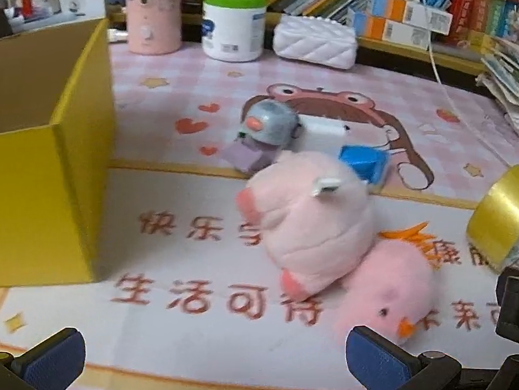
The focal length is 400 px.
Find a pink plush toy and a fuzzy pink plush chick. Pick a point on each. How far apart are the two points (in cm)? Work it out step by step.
Pink plush toy: pixel (310, 205), depth ≈ 21.1 cm
Fuzzy pink plush chick: pixel (391, 290), depth ≈ 21.0 cm
Difference across the image ≈ 6.7 cm
Depth difference = 21.1 - 21.0 = 0.1 cm
Total distance = √(difference across the image² + depth difference²) = √(6.7² + 0.1²) = 6.7 cm
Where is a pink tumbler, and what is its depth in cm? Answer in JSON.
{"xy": [154, 19], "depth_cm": 53.3}
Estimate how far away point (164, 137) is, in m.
0.395
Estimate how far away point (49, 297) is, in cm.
25.1
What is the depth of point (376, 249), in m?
0.232
